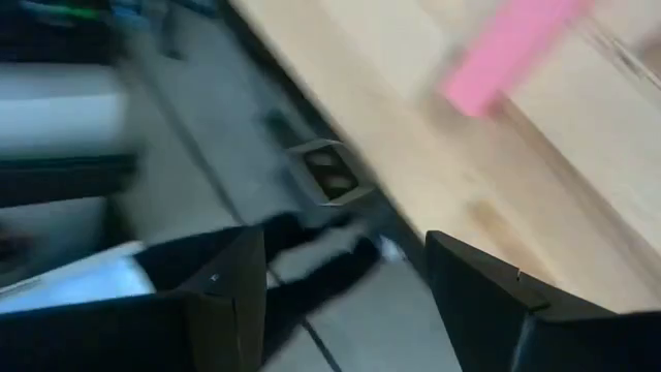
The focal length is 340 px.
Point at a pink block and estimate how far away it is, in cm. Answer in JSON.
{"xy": [527, 25], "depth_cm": 14.8}
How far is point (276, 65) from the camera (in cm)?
27.1
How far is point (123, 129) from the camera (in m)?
2.850
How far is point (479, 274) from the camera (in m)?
0.076
